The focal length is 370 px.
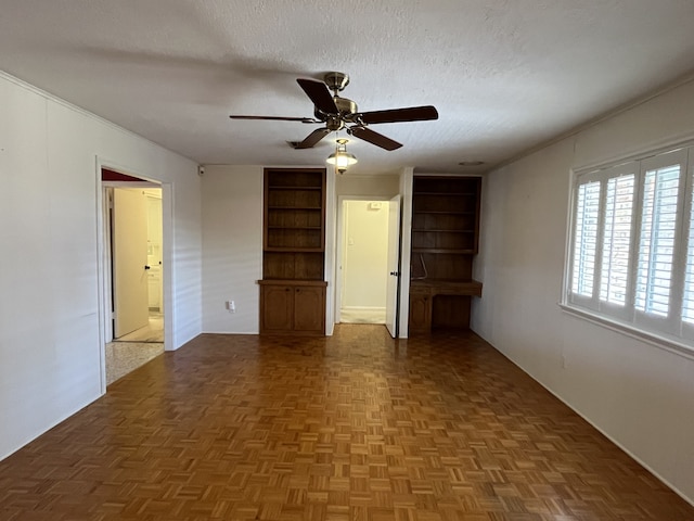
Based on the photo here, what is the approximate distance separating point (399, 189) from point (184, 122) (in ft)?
10.4

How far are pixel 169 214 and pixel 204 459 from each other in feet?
9.68

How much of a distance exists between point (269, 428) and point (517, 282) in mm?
3108

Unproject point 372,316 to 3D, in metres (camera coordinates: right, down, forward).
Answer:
(0.46, 1.00, 6.59)

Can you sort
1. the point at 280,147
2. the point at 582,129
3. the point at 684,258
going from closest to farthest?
the point at 684,258
the point at 582,129
the point at 280,147

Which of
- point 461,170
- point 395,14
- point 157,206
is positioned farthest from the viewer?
point 157,206

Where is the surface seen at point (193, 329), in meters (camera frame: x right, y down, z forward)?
(-2.07, 0.93, 4.96)

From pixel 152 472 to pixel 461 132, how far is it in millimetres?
3403

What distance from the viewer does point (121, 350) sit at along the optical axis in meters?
4.47

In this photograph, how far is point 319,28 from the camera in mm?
1698

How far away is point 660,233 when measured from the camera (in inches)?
88.7

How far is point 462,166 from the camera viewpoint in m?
4.88

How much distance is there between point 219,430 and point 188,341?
2.45 meters

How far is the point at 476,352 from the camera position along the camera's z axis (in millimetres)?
4617

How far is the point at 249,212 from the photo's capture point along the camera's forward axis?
512cm

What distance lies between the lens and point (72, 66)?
83.4 inches

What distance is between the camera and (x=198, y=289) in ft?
16.7

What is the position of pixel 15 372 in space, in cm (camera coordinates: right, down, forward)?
(-209, 71, 233)

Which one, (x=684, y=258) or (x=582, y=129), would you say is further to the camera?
(x=582, y=129)

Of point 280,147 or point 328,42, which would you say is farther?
point 280,147

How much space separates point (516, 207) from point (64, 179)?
4357 millimetres

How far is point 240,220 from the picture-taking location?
5.12 m
